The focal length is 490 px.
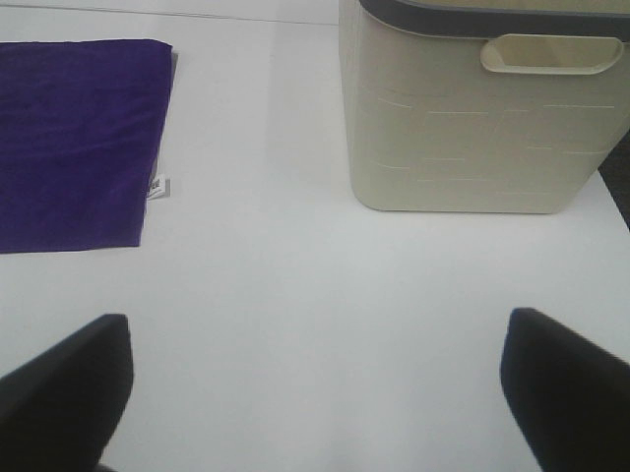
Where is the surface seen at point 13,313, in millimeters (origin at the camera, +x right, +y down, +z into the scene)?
(-235, 74, 388)

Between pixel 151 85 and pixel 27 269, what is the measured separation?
25.0 cm

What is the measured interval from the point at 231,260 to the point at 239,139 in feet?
0.51

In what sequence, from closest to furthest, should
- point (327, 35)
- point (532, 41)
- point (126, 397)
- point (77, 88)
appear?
point (126, 397), point (532, 41), point (77, 88), point (327, 35)

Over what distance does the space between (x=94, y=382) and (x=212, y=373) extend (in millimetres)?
273

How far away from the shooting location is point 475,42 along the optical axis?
1.009ft

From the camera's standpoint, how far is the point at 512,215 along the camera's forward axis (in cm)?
46.3

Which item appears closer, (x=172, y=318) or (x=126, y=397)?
(x=126, y=397)

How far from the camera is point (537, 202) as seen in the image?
0.44 metres

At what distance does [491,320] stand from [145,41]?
0.51 metres

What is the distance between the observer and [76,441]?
0.10 m

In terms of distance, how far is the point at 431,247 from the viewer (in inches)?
17.24

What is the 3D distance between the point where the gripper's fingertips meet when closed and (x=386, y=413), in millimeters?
253

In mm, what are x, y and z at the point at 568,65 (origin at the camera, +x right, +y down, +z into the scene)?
(171, -104, 335)

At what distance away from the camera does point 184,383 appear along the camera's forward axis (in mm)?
356

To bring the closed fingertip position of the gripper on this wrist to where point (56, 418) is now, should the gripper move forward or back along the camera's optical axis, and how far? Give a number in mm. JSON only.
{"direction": "back", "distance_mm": 33}

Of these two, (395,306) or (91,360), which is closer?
(91,360)

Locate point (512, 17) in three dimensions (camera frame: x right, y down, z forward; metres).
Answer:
(0.116, -0.119, 0.293)

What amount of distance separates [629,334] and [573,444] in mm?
354

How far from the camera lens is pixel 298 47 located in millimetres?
633

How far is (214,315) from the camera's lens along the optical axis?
0.39 metres

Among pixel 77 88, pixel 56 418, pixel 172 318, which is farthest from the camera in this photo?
pixel 77 88

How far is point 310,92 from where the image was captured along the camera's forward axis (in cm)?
57.5

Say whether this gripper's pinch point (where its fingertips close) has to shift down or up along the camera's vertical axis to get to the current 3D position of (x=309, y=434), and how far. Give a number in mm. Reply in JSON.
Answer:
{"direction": "down", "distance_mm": 115}

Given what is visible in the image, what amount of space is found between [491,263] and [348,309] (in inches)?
5.29

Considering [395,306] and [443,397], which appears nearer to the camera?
[443,397]

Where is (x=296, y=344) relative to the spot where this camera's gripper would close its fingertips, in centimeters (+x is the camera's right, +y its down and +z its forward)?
(-1.4, 6.5, 25.6)
